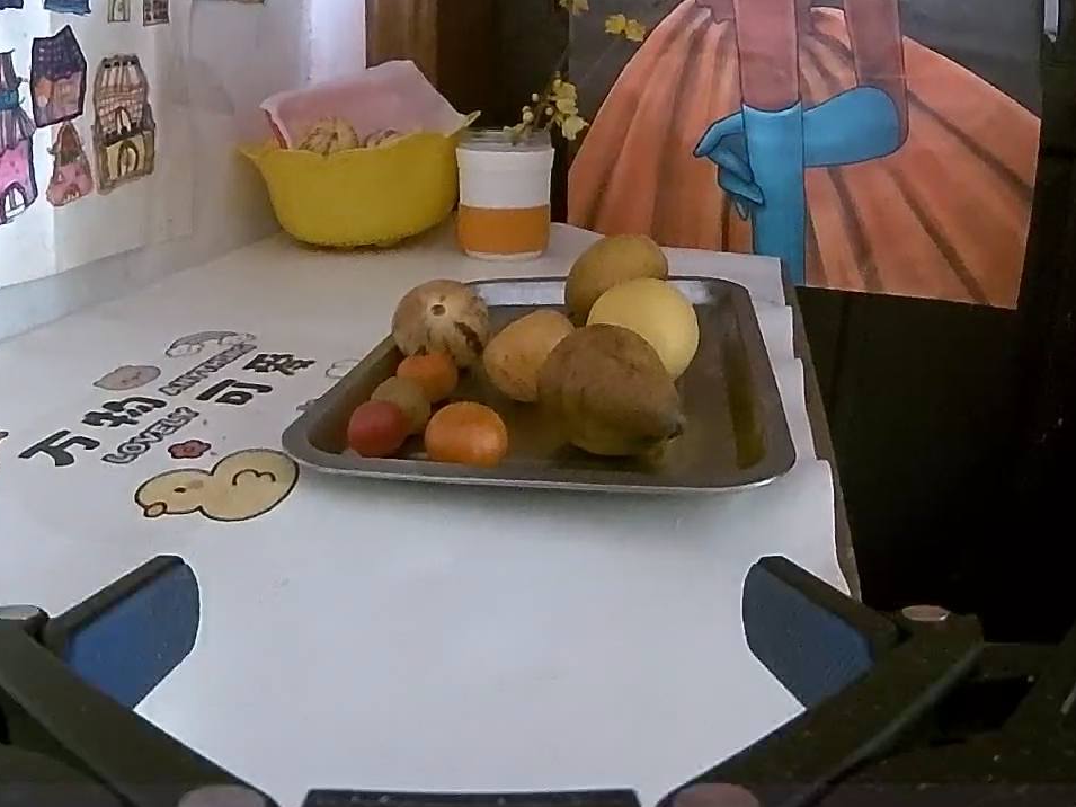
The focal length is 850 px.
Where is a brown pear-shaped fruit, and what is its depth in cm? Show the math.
Position in the image: (606, 391)
Opposite edges: (558, 340), (662, 448)
Span in pixels = sqrt((662 - 558)**2 + (448 - 340)**2) = 150 px
Real span ~ 6.1 cm
Depth = focal length * real span / span in pixels = 850 * 6.1 / 150 = 34.6 cm
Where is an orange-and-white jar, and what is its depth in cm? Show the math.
Position in the image: (503, 193)
Opposite edges: (459, 192), (550, 192)
Span in pixels = 550 - 459 = 91 px
Real span ~ 7.6 cm
Depth = focal length * real span / span in pixels = 850 * 7.6 / 91 = 71.0 cm
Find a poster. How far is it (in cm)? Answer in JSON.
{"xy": [820, 34], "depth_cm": 87.4}
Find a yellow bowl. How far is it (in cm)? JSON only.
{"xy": [354, 193], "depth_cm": 68.7}
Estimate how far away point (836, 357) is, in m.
0.992
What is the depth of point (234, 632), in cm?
23.6
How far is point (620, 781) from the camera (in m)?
0.182
